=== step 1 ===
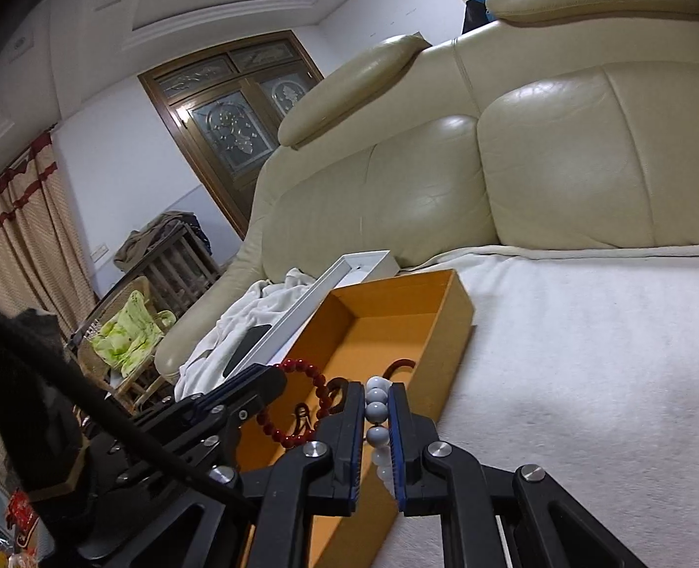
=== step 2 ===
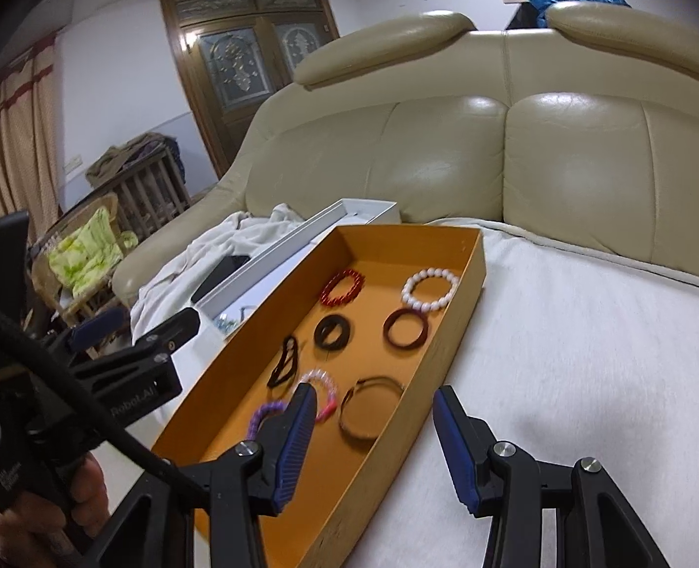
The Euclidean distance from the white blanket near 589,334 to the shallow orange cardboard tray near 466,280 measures 0.14 m.
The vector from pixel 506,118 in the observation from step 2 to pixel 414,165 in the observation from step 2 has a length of 0.20 m.
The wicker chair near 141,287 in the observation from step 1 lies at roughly 1.47 m from the camera.
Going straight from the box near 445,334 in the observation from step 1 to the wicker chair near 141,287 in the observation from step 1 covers 1.79 m.
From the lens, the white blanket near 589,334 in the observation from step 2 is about 0.22 m away.
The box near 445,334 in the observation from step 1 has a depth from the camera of 0.26 m.
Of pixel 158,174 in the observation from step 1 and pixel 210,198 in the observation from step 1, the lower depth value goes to pixel 158,174 in the observation from step 1.
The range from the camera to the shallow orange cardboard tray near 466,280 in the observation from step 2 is 0.26 m.
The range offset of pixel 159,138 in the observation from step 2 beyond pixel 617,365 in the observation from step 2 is 1.45 m.
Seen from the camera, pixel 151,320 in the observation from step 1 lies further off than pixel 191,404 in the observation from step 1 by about 1.24 m.
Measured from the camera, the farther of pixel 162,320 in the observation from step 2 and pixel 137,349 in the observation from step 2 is pixel 162,320 in the observation from step 2.
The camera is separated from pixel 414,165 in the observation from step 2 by 0.50 m.
